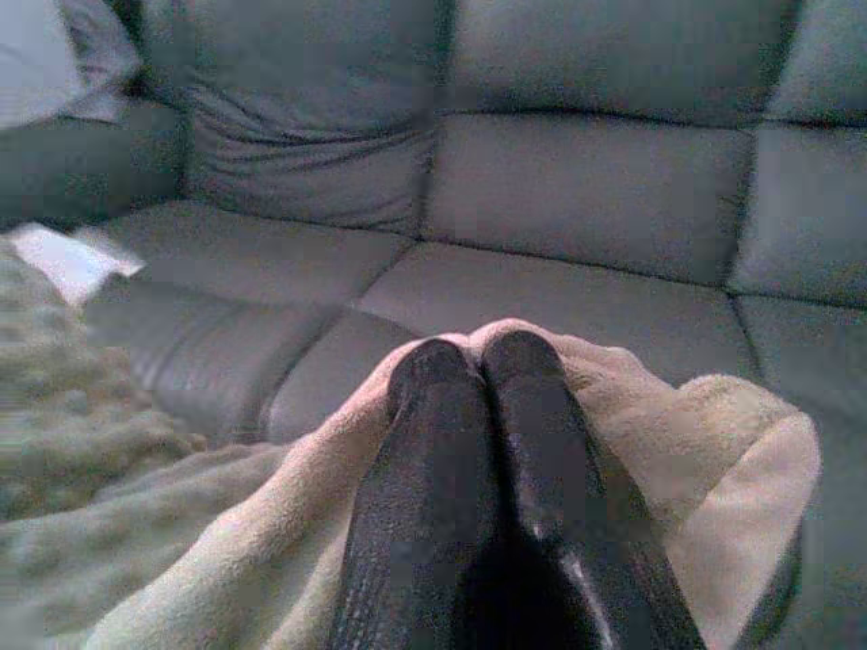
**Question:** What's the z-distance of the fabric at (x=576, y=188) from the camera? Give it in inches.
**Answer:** 36

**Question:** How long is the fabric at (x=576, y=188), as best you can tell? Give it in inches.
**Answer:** 21

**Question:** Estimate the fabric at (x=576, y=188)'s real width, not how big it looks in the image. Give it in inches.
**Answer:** 10

